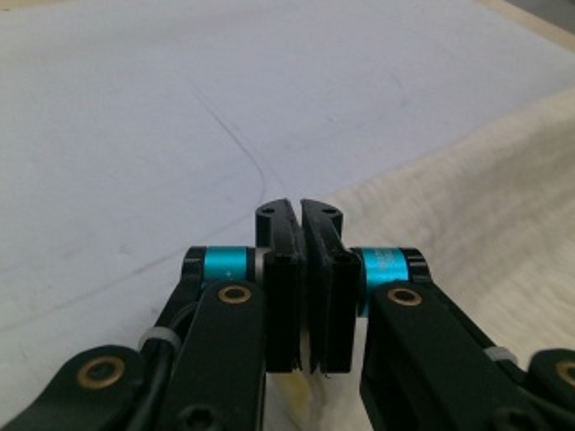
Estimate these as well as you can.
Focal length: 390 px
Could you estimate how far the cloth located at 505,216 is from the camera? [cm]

18.6 centimeters

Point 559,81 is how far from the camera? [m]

0.319 meters

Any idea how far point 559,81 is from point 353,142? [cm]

21.0 centimeters

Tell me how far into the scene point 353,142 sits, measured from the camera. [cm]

22.3 centimeters

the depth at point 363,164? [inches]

8.4 inches

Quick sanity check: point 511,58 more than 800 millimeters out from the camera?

No

